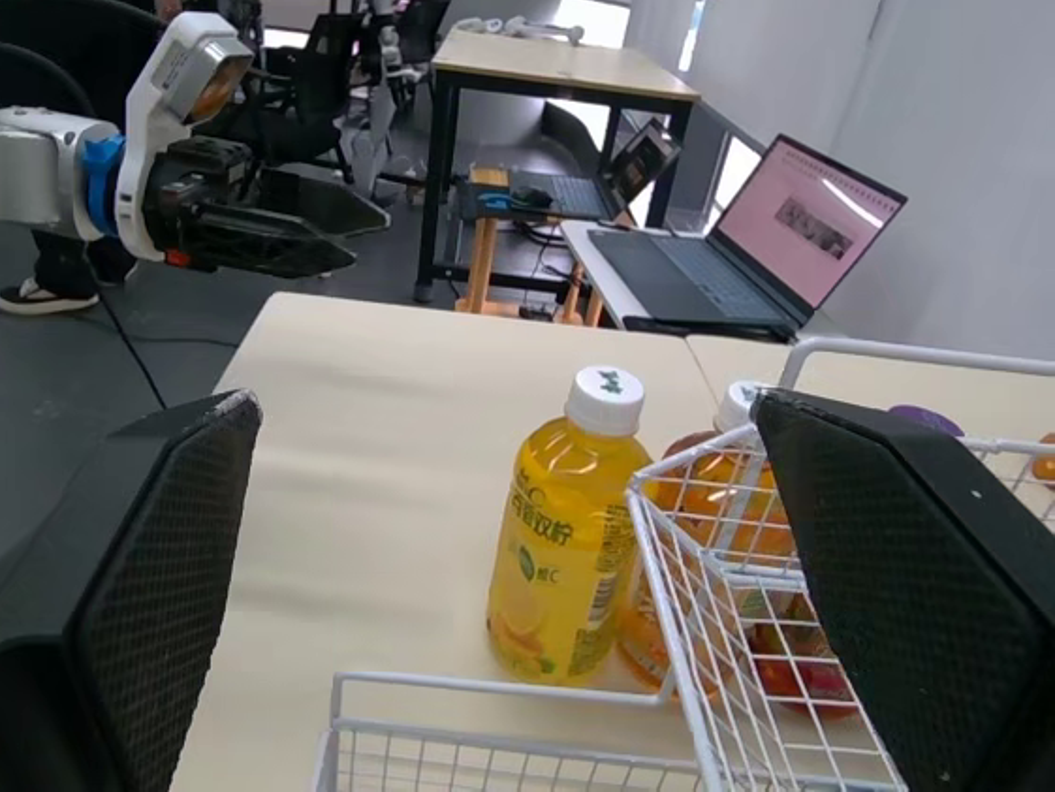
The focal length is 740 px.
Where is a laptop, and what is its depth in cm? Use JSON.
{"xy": [805, 217], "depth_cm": 108.2}
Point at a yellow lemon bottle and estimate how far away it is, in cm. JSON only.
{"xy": [563, 555], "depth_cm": 30.7}
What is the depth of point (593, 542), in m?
0.301
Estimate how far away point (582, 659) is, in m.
0.337
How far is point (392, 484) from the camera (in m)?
0.463
